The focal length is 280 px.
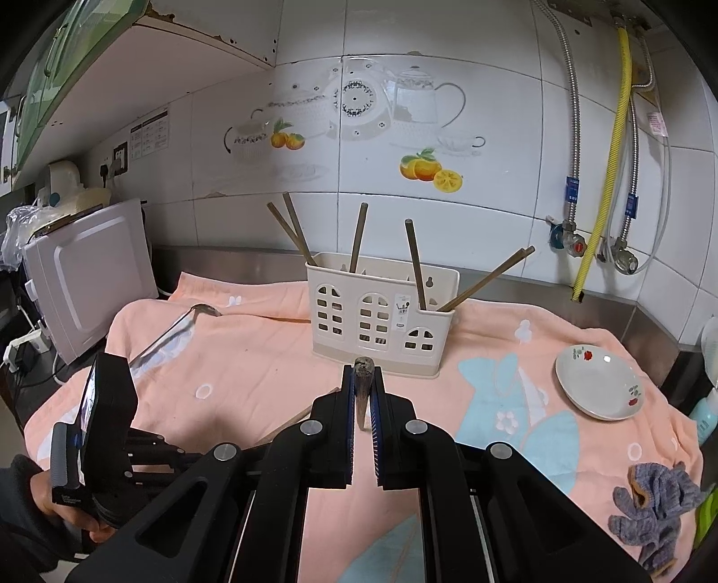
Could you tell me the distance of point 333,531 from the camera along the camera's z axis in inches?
7.25

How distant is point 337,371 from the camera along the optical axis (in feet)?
1.248

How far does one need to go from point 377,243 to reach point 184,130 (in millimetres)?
484

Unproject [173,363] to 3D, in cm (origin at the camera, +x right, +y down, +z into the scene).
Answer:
(-29.1, 9.2, 35.9)

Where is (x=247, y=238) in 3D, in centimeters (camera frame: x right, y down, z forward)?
(-21.8, -13.2, 50.5)

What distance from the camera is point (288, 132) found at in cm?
39.3

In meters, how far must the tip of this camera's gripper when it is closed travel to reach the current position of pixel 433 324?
0.225

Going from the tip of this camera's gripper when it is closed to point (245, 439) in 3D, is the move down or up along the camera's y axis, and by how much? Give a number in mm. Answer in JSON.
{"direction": "down", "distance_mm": 115}

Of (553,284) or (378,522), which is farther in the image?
(553,284)

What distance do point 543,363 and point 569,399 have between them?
0.086 metres

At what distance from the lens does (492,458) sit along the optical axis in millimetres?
62

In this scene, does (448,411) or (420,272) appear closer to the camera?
(420,272)

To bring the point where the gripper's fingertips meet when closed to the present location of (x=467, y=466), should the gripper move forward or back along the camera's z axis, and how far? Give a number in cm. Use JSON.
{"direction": "back", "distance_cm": 6.4}

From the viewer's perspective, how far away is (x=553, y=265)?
399 millimetres

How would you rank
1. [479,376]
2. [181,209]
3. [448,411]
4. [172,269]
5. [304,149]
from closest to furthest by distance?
1. [448,411]
2. [479,376]
3. [304,149]
4. [181,209]
5. [172,269]

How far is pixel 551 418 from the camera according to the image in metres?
0.286

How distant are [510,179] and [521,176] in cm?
2.2

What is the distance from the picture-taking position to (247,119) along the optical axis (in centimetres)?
39.0

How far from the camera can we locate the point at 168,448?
7.41 inches

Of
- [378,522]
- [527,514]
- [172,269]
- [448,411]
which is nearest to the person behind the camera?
[527,514]

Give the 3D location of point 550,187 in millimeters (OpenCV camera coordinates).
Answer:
(315, -194, 341)

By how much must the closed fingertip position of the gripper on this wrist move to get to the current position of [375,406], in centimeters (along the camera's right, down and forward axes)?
(0.5, 0.0, -3.3)

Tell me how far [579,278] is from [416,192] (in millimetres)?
335

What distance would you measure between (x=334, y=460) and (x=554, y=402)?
1.298 feet

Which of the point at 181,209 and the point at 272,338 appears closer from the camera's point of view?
the point at 272,338

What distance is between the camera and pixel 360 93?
34.3cm

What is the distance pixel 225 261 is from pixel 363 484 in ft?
1.539
